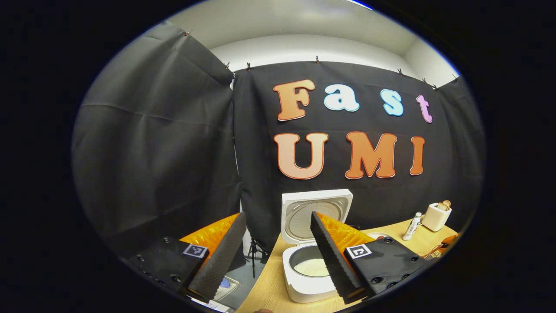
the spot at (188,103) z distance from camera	20.4 inches
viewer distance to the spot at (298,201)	15.1 inches
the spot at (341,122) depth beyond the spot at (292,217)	14.3 inches
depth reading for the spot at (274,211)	38.1 inches
